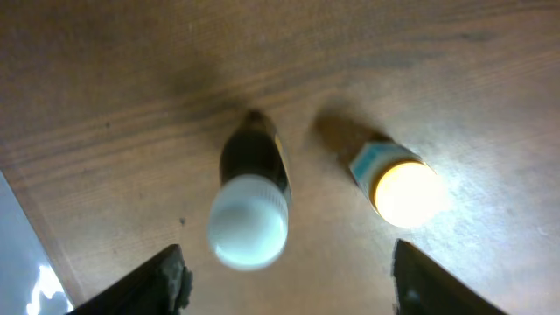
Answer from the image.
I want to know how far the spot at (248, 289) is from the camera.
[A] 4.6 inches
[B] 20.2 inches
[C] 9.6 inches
[C] 9.6 inches
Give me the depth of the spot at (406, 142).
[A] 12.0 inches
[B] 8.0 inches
[B] 8.0 inches
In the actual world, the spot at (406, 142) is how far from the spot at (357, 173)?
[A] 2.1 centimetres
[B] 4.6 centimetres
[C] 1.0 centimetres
[B] 4.6 centimetres
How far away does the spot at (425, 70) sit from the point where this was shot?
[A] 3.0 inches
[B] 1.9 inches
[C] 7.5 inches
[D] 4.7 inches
[C] 7.5 inches
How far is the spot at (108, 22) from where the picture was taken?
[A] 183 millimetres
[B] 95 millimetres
[A] 183 millimetres
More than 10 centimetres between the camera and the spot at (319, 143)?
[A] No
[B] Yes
[B] Yes
